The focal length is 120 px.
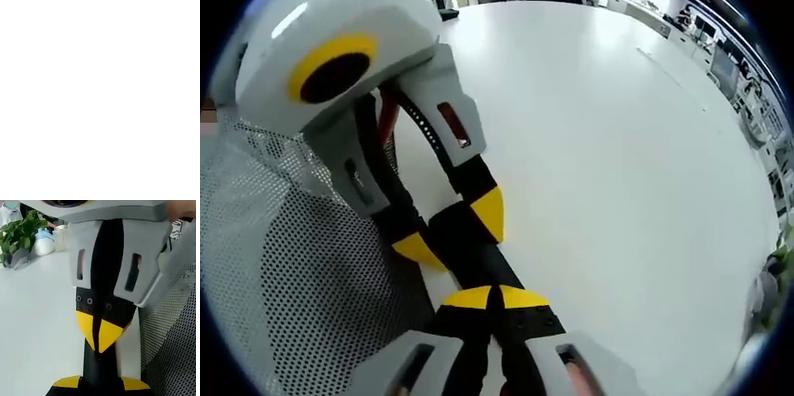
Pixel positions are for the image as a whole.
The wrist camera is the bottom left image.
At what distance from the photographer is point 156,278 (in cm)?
7.1

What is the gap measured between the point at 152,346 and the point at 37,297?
10.03 inches

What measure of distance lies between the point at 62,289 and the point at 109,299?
0.197 metres

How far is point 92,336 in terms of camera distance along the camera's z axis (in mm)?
119

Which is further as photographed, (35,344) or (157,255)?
(35,344)

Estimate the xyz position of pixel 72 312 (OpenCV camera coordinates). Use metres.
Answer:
(-0.044, 0.026, 0.207)

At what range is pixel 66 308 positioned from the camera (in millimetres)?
217

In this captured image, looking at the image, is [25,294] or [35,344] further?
[25,294]

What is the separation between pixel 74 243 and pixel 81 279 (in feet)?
0.114

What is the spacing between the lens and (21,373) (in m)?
0.116

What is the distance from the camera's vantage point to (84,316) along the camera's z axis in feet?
0.377

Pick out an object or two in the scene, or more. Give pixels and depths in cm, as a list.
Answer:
- white table [11,342]: 15.7 cm
- potted plant [17,234]: 44.8 cm
- slim black remote [98,366]: 11.7 cm

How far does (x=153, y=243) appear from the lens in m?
0.063

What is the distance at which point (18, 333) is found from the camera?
0.567ft

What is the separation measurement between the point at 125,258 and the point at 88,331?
0.079 metres

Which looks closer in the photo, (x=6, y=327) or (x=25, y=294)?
(x=6, y=327)

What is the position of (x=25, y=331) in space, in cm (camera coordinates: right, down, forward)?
(-13.0, 5.4, 17.6)

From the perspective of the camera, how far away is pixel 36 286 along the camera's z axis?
29.3 centimetres
